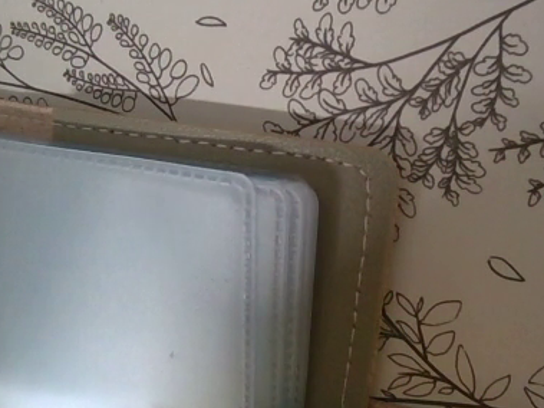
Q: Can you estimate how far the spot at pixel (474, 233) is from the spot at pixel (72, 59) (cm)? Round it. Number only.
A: 7
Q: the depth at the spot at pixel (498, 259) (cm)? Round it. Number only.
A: 8
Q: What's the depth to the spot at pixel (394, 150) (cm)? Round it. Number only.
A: 8
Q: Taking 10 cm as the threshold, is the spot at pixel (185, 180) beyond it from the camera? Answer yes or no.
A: No
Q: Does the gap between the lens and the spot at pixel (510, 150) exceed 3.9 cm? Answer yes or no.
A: Yes
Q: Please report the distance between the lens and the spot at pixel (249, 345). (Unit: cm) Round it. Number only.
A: 9
